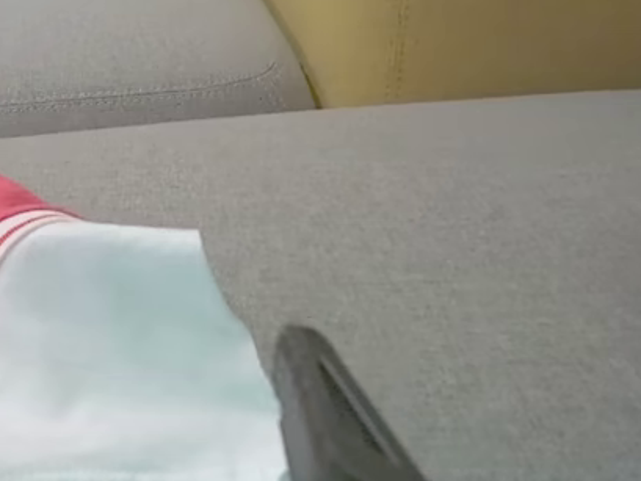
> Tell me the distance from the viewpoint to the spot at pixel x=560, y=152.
381mm
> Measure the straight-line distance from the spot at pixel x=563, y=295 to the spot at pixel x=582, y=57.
347mm
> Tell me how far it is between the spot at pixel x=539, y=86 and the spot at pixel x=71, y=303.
449mm
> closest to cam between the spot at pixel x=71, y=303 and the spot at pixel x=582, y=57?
The spot at pixel x=71, y=303
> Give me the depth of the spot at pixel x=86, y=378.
211mm
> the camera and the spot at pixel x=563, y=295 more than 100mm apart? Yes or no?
Yes
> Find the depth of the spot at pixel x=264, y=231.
303mm
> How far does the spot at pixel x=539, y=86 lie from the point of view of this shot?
589mm
